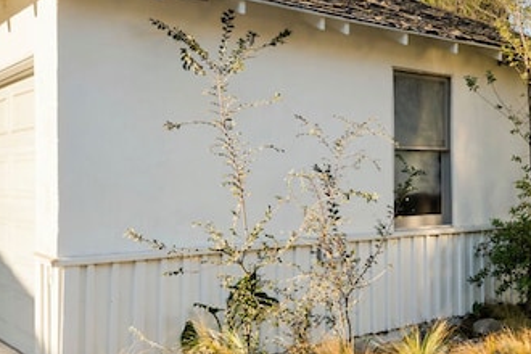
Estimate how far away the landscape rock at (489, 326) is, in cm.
657.8
